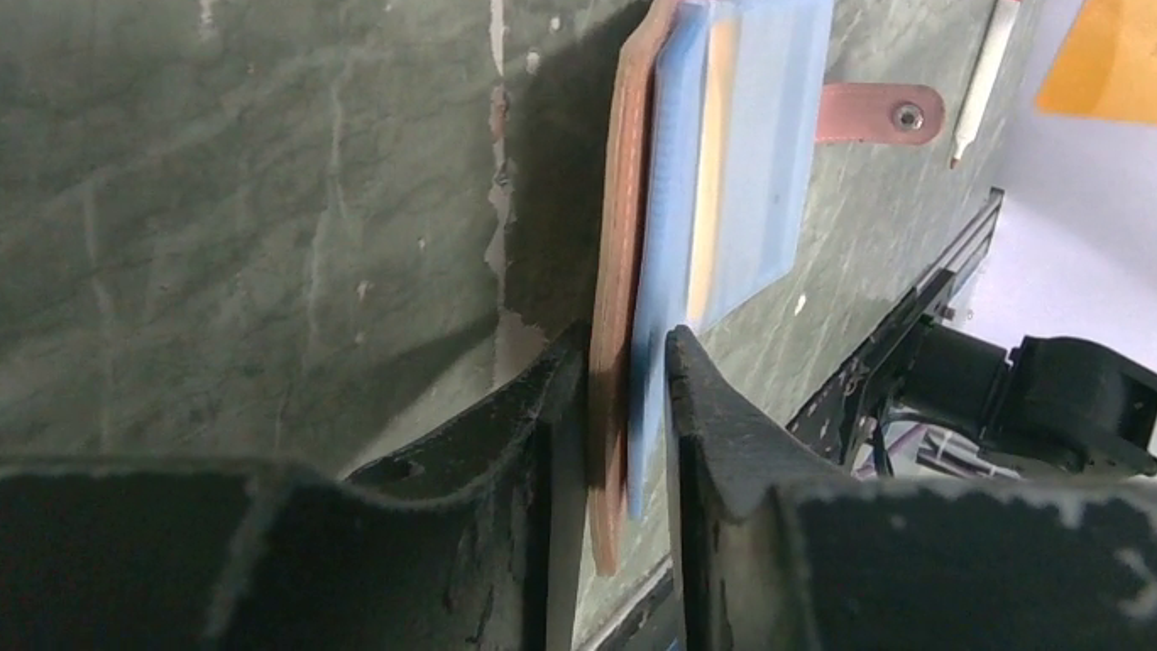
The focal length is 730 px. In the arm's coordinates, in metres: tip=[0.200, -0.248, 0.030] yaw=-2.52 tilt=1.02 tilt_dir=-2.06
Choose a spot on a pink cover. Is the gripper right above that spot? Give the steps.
Pink cover: pixel (625, 246)
Going straight down, the gripper lands at: (629, 335)
Error right in the image: about 0.000 m
Error up in the image: about 0.019 m
Image right, in the arm's axes = (cos(yaw), sin(yaw)) = (cos(-2.52), sin(-2.52)) = (-0.813, -0.582)
Image up, in the arm's axes = (-sin(yaw), cos(yaw)) = (0.582, -0.813)
Move = error right * image right + error up * image up = 0.000 * (-0.813, -0.582) + 0.019 * (0.582, -0.813) = (0.011, -0.015) m
Goal = tip + move = (0.200, -0.248) + (0.011, -0.015) = (0.211, -0.263) m
Distance to move = sqrt(0.011^2 + (-0.015)^2) = 0.019 m
Lined up (within 0.02 m)? 0.019 < 0.02, so yes
